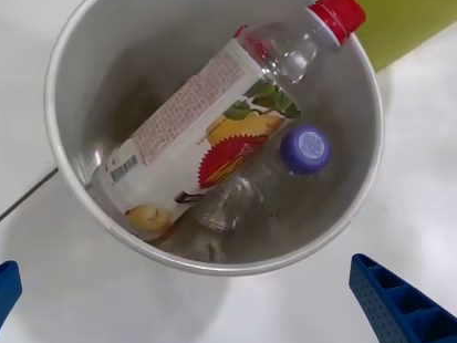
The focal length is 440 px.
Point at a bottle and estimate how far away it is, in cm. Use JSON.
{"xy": [255, 85], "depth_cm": 25.9}
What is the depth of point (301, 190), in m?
0.305
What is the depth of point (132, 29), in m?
0.319
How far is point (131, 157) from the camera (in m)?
0.296
